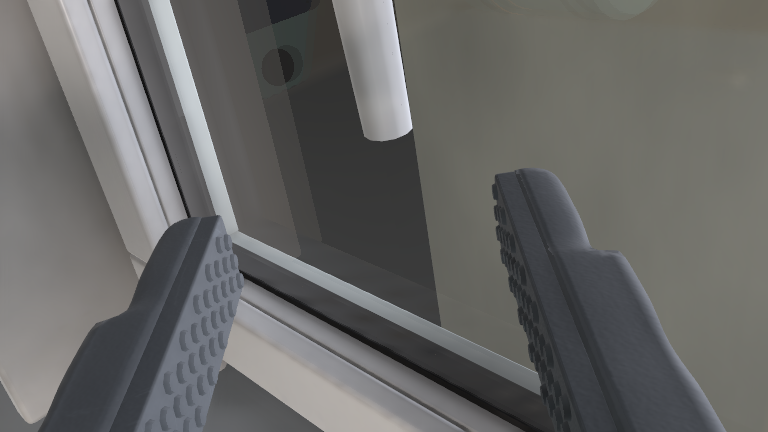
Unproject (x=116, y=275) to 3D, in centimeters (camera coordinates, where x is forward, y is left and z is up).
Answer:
(63.8, 24.5, -5.5)

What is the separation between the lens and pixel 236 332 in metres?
0.496

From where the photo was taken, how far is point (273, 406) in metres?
0.553

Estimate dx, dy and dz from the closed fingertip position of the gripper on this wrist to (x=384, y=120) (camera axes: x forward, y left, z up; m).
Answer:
(0.065, -0.004, 0.025)

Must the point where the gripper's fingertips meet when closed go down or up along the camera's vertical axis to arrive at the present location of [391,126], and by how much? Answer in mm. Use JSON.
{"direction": "up", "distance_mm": 23}

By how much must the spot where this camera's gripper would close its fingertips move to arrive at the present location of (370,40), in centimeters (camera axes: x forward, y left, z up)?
(5.2, 0.0, 4.5)

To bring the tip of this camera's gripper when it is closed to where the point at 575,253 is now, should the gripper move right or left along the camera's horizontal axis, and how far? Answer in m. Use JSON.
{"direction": "right", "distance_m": 0.030}

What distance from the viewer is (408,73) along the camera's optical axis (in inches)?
107.93

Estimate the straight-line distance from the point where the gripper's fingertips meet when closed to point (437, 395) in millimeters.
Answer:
283

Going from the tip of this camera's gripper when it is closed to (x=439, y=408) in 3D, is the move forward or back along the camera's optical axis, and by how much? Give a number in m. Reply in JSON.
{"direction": "forward", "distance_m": 0.252}

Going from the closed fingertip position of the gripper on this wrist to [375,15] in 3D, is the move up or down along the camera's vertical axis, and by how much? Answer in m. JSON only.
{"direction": "up", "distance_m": 0.051}

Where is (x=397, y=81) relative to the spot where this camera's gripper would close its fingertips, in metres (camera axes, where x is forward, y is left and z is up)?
(0.061, -0.008, 0.035)

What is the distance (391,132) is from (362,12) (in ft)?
0.117

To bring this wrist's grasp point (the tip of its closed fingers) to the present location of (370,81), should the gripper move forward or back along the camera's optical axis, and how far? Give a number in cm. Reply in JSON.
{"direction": "forward", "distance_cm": 5.8}

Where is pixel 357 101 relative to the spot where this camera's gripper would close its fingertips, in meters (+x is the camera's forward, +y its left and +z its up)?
(0.066, 0.004, 0.031)

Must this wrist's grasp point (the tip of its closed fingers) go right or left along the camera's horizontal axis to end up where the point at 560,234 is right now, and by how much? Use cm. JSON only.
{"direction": "right", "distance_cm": 2.9}

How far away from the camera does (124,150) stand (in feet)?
1.666

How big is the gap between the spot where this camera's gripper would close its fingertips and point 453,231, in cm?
287.2
